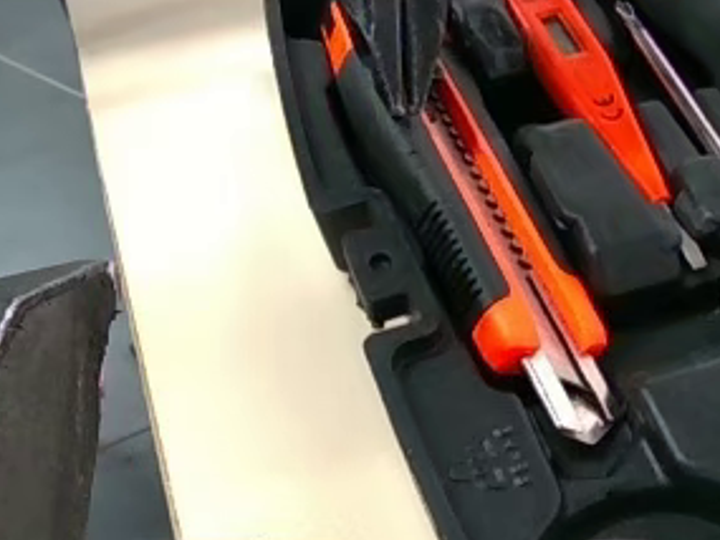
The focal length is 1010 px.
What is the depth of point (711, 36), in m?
0.26
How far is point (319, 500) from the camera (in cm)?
21.0
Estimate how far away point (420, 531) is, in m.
0.20
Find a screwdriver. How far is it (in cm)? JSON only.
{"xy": [577, 69], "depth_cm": 25.6}
